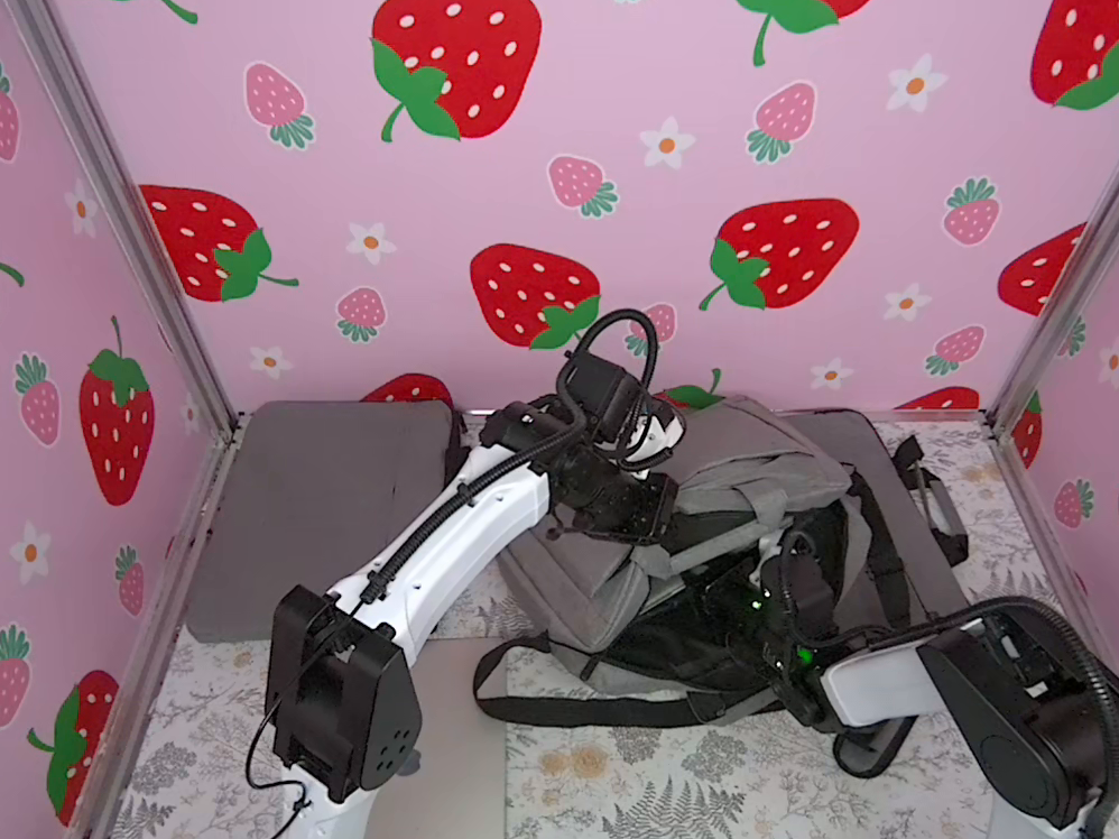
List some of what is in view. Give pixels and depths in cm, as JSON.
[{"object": "dark grey laptop sleeve with handle", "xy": [896, 564], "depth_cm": 94.7}, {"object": "dark grey laptop sleeve", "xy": [312, 486], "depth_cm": 120.1}]
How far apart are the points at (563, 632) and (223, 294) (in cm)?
66.6
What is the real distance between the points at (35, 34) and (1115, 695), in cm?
110.5
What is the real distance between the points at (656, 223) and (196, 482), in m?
0.767
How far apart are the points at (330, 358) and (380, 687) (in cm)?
79.2
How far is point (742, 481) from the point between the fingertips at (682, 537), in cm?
8.5
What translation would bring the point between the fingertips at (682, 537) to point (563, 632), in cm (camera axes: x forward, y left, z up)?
2.1, 12.4, -10.2
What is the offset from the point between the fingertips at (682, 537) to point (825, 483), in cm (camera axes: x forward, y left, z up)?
0.9, -15.2, 5.6
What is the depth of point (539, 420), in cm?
65.0
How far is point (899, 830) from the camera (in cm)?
85.7
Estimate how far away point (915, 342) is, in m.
1.175
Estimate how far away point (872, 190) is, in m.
1.014
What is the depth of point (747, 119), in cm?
93.4
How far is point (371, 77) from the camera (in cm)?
89.4
